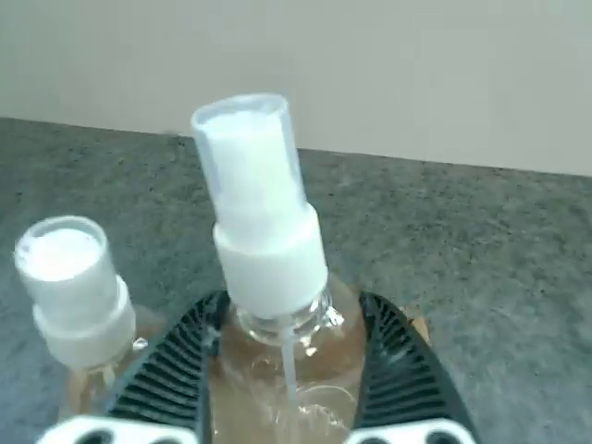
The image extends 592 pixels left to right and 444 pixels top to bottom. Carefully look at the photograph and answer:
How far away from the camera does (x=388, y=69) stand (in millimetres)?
284

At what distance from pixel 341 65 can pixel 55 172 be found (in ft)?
0.812

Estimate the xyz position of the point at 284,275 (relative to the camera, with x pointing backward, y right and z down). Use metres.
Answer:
(-0.094, -0.005, 0.012)

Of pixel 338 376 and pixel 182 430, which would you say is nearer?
pixel 182 430

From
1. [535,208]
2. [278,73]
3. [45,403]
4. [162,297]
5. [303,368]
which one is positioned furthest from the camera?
[278,73]

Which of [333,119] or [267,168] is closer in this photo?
[267,168]

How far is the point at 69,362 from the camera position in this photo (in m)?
0.113

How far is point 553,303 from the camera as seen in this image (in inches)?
9.19

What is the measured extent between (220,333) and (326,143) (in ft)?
0.825

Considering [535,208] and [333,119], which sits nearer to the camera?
[535,208]

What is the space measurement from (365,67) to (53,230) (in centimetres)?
24.0

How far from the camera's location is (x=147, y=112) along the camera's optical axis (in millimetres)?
360

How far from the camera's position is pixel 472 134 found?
30.2cm

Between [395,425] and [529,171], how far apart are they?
0.923 ft

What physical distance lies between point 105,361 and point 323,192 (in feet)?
0.692

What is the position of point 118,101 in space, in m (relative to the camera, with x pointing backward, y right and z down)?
(-0.360, -0.161, -0.104)

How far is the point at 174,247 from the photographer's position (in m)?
0.282

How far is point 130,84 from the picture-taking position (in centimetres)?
34.5

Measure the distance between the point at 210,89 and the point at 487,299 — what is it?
0.250m

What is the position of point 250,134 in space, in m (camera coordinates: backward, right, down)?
(-0.077, -0.010, -0.016)

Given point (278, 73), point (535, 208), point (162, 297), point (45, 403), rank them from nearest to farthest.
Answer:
1. point (45, 403)
2. point (162, 297)
3. point (535, 208)
4. point (278, 73)

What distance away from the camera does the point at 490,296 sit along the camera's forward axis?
24.0 centimetres

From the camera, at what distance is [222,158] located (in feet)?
0.265
